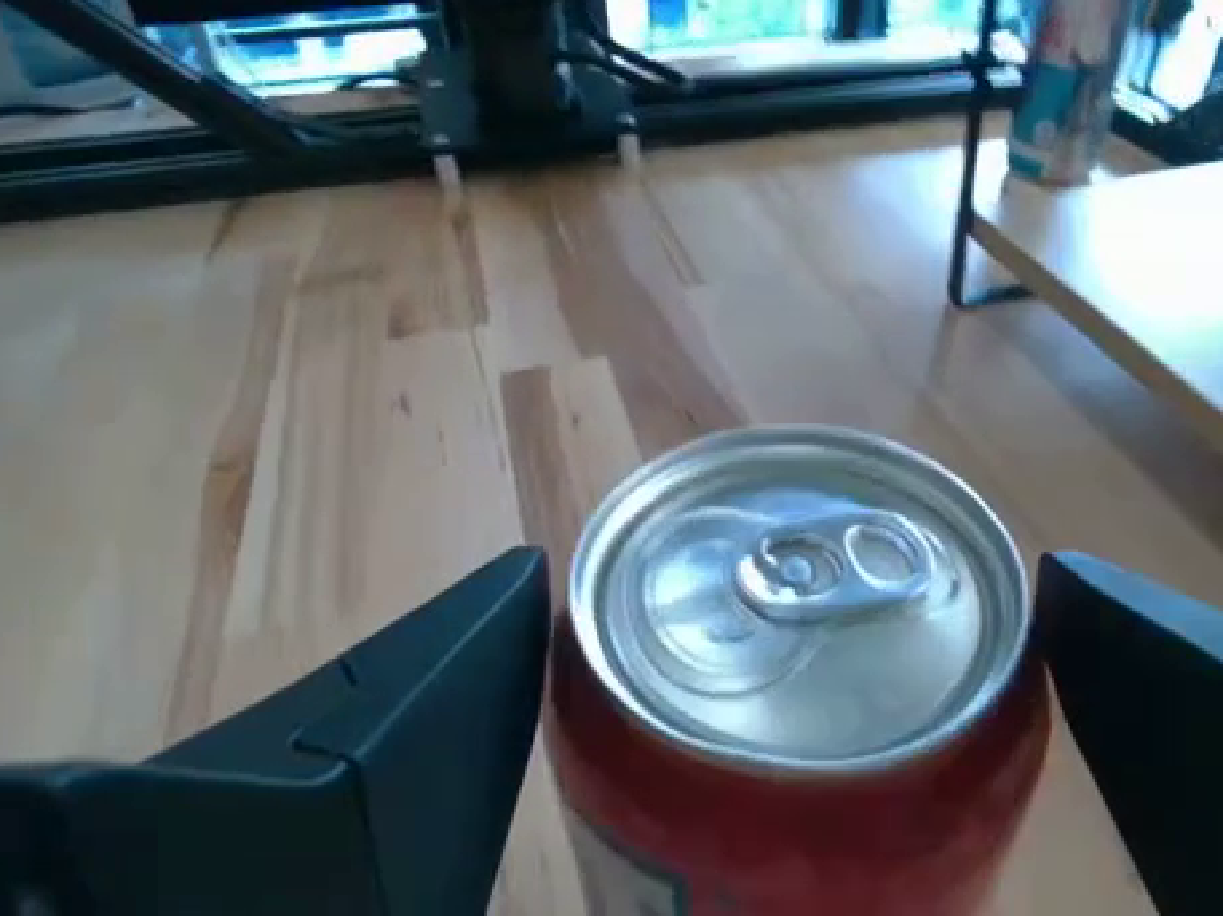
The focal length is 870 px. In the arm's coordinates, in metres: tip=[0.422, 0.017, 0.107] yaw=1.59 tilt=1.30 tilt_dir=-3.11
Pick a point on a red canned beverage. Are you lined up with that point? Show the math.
Red canned beverage: pixel (796, 724)
Spot straight below the gripper: (812, 584)
Offset right in the picture ≈ -0.003 m
Offset up in the picture ≈ -0.023 m
Picture right, in the arm's axes = (cos(yaw), sin(yaw)) = (cos(1.59), sin(1.59)) = (-0.019, 1.000)
Picture up, in the arm's axes = (-sin(yaw), cos(yaw)) = (-1.000, -0.019)
Move = offset right × picture right + offset up × picture up = -0.003 × (-0.019, 1.000) + (-0.023) × (-1.000, -0.019) = (0.023, -0.003) m
Goal = tip + move = (0.422, 0.017) + (0.023, -0.003) = (0.445, 0.014) m
Length of the move = √(0.023² + (-0.003)²) = 0.023 m
Lined up (within 0.02 m)? 0.023 ≥ 0.02, so no
